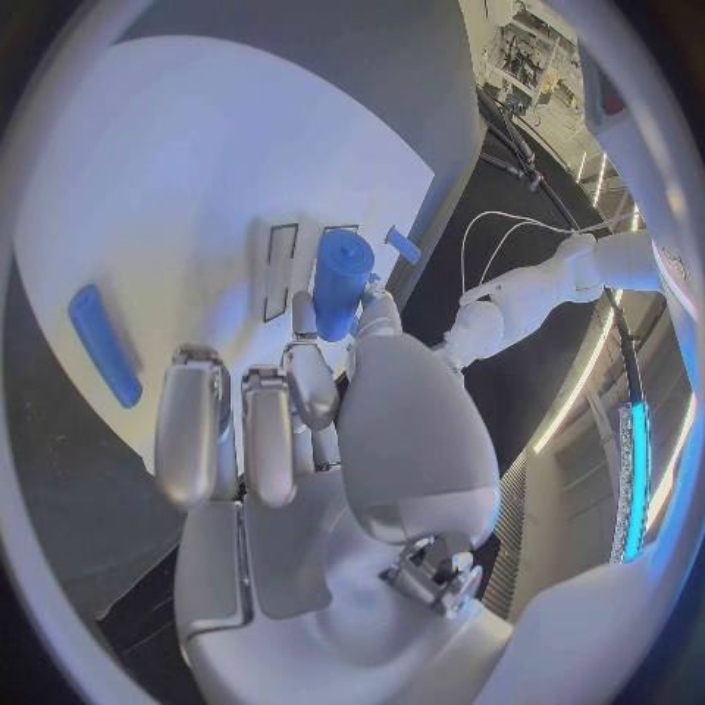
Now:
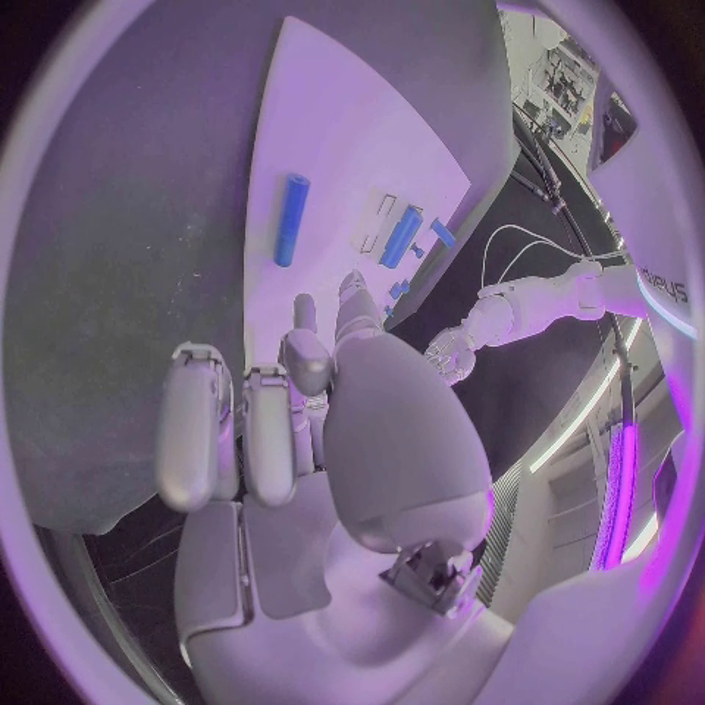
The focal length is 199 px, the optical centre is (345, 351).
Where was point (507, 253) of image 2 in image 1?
[487, 245]
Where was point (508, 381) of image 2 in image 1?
[503, 378]
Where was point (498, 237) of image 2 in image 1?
[476, 227]
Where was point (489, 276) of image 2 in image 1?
[470, 277]
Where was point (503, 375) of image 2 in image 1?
[496, 373]
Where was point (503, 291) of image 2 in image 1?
[488, 293]
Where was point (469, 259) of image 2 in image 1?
[445, 259]
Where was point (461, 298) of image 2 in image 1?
[442, 303]
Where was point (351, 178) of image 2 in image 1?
[196, 233]
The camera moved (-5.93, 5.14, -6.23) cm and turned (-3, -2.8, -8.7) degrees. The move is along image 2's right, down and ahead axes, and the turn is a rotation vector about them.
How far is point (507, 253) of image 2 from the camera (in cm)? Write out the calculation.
In image 1: (487, 245)
Lens distortion: too large to triangulate
Depth ≈ 54.1 cm
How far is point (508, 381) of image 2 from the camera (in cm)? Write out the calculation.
In image 1: (503, 378)
Lens distortion: too large to triangulate
Depth ≈ 73.1 cm
